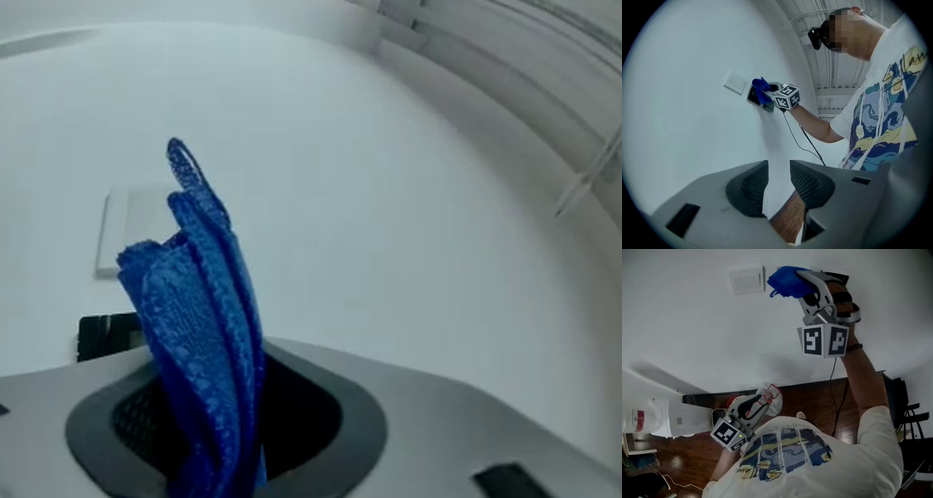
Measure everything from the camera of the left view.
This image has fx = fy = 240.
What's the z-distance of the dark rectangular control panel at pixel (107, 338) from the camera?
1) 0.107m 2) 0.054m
1
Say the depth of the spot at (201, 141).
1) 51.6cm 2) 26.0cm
2
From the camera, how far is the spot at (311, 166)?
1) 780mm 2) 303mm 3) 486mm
2
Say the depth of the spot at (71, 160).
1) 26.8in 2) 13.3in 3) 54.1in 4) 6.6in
4
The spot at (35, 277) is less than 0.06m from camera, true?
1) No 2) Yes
1
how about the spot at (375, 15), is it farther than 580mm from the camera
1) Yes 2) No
1
